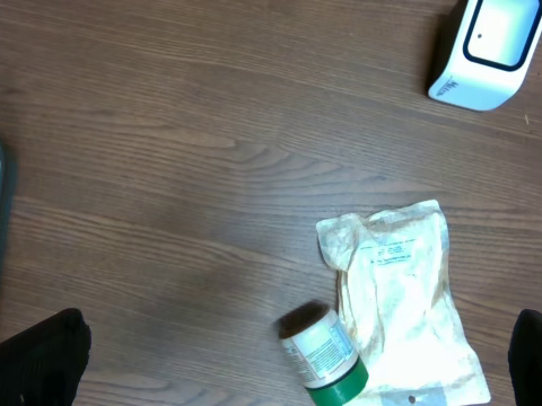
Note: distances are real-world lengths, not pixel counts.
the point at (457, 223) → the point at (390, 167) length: 109 mm
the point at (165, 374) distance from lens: 410 mm
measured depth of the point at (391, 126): 452 mm
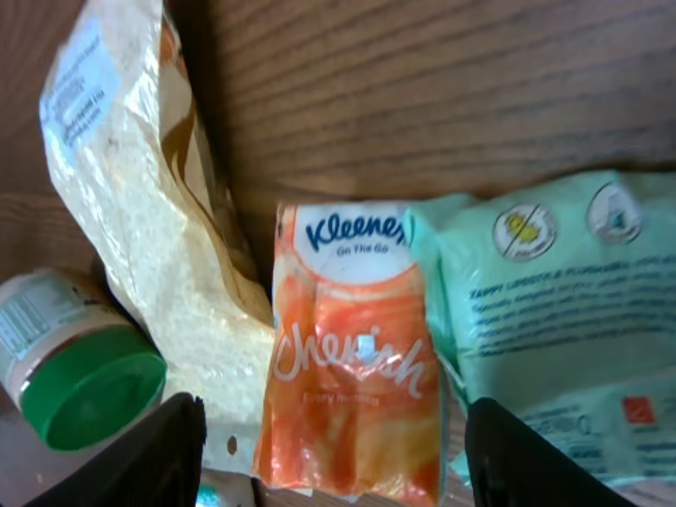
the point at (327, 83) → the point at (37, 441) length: 487 mm
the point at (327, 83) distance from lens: 156 mm
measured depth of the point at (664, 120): 104 mm
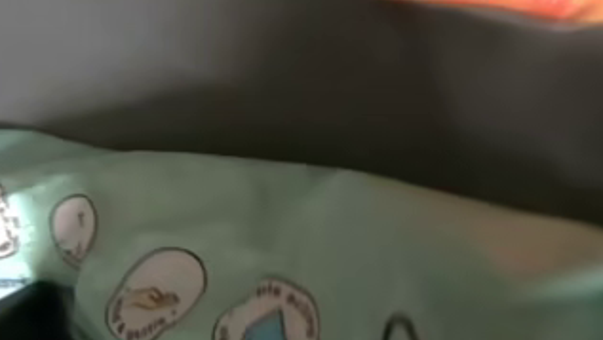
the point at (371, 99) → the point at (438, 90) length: 11 mm
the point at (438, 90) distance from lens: 99 mm
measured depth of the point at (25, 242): 100 mm
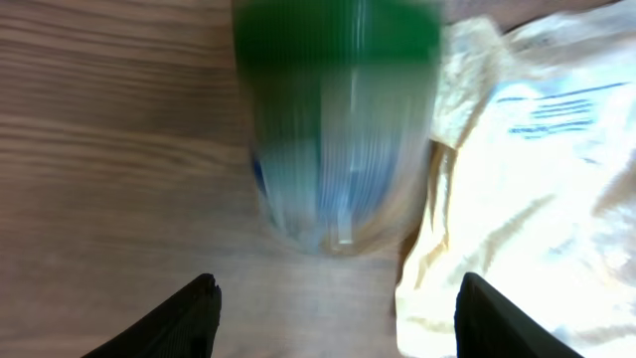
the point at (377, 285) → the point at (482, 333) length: 169 mm
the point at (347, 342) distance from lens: 256 mm
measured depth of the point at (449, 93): 176 mm
